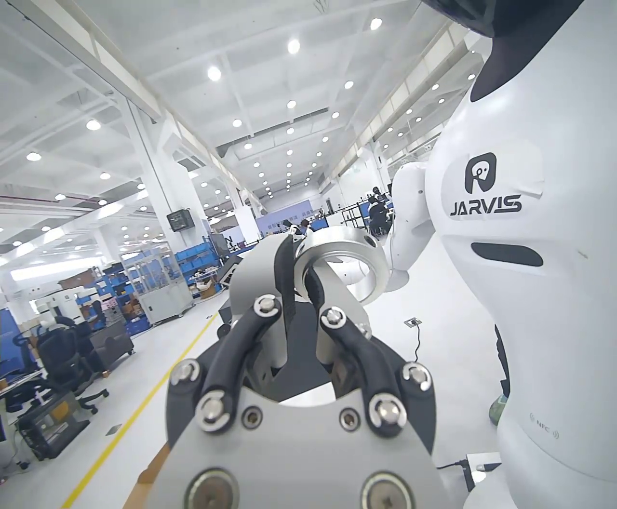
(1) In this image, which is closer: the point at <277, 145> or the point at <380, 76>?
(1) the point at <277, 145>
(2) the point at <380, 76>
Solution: 2
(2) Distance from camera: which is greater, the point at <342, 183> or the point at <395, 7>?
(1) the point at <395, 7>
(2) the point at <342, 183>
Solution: 2
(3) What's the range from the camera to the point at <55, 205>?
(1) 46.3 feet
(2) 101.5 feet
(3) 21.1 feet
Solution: 3
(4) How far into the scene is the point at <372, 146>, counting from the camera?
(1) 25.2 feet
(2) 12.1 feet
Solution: 1
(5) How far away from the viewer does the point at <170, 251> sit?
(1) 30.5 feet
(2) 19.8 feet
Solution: 2
